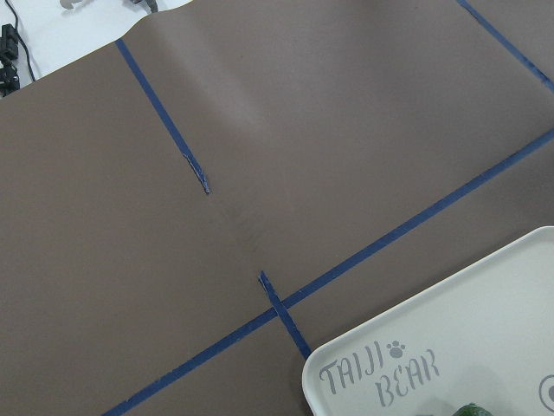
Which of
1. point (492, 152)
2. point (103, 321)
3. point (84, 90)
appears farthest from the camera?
point (84, 90)

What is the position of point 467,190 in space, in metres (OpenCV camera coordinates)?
(0.204, -0.022, 0.431)

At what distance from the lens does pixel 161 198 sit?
448 mm

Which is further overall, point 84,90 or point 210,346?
point 84,90

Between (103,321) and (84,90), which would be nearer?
(103,321)

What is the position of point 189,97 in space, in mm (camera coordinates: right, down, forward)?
(-107, -137, 489)

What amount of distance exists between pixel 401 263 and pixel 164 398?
26.5 cm

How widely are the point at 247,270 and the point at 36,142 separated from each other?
301 millimetres

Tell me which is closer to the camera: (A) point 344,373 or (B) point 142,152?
(A) point 344,373

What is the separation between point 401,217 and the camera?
42.6 cm

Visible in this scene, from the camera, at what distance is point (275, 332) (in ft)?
1.296

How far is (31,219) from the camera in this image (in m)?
0.449

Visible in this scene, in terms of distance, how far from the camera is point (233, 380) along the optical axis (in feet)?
1.256

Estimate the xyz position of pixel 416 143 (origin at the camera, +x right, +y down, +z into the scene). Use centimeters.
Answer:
(15.6, -7.5, 45.2)

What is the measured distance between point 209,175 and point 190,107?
94 mm

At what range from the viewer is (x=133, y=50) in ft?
1.696

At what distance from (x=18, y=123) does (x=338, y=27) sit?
414 millimetres

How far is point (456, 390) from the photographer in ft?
1.206

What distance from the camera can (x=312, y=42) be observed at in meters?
0.505

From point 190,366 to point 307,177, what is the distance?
228mm

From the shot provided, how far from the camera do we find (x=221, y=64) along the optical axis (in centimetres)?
50.2

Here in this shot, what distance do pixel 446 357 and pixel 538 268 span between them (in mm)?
131

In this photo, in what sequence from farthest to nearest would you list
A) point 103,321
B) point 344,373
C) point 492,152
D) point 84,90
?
1. point 84,90
2. point 492,152
3. point 103,321
4. point 344,373
